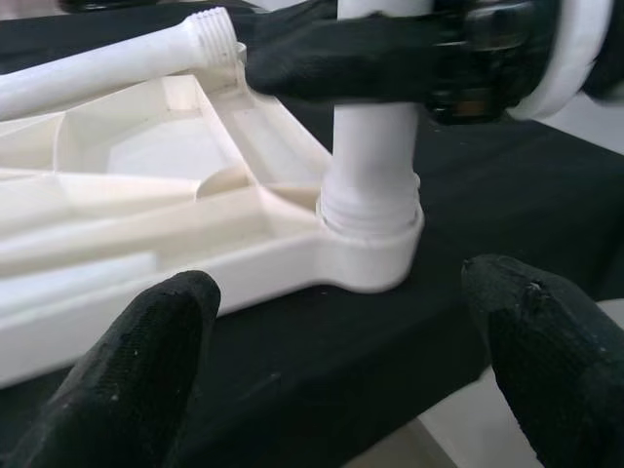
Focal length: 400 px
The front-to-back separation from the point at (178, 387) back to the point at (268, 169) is 19.9 centimetres.
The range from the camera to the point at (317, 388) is 18.4 centimetres.
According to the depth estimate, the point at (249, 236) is 21.8 centimetres from the camera.
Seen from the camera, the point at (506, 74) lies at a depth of 11.1 centimetres.
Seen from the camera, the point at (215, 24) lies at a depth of 37.3 centimetres.
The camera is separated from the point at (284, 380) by 18.1 centimetres.
